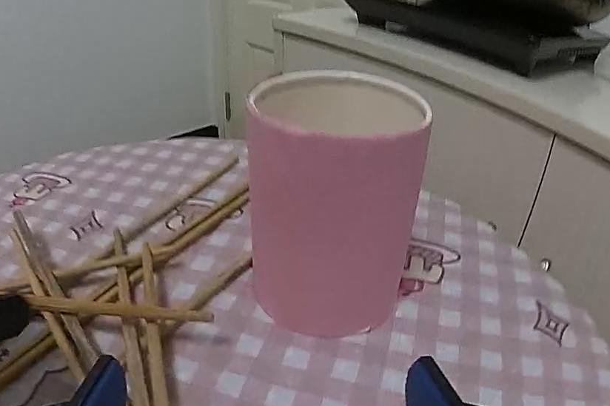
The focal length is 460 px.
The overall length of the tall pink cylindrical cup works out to 5.2 inches.
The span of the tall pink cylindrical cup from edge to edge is 2.8 inches.
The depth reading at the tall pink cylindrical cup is 6.2 inches.
